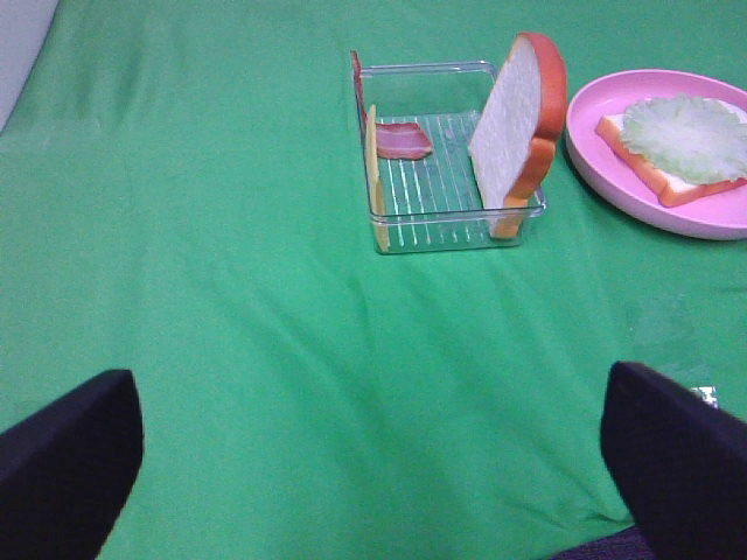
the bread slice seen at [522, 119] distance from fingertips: 337 mm.
